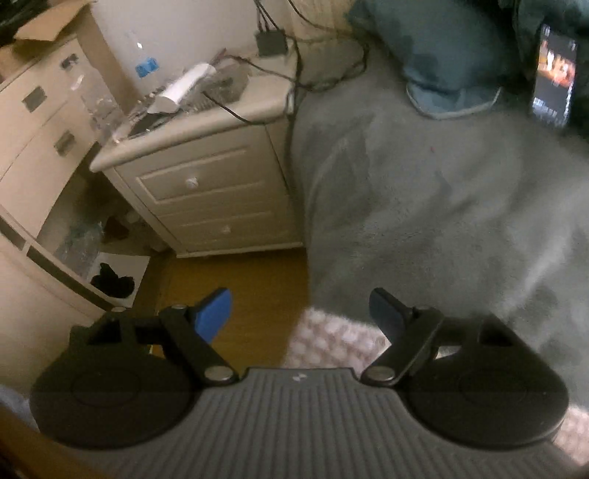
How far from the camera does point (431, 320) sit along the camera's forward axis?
0.278 feet

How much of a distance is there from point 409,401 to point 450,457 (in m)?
0.018

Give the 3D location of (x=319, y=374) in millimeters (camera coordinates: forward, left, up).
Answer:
(63, -5, -30)

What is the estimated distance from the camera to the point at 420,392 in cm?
5.3

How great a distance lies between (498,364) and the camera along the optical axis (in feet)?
0.182

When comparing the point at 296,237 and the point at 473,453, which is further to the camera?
the point at 296,237

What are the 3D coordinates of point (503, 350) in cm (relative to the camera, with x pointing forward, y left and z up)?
(6.0, -5.9, -2.9)

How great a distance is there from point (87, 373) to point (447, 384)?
91 mm

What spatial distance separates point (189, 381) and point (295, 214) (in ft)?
2.638

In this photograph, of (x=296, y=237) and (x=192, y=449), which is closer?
(x=192, y=449)

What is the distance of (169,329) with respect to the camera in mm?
77

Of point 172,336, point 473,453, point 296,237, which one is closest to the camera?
point 473,453

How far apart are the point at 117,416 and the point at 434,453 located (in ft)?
0.214

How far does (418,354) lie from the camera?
0.068m

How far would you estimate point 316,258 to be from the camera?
11.39 inches

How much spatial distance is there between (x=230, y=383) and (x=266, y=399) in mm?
11

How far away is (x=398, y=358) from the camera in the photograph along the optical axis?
67 millimetres

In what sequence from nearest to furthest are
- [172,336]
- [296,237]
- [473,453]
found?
[473,453]
[172,336]
[296,237]

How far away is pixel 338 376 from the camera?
0.062 m

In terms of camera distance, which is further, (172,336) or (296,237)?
(296,237)

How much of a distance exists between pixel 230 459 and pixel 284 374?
0.027 metres

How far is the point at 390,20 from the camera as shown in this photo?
36.6cm

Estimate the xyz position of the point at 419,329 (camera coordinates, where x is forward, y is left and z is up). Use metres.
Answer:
(0.079, -0.038, -0.025)
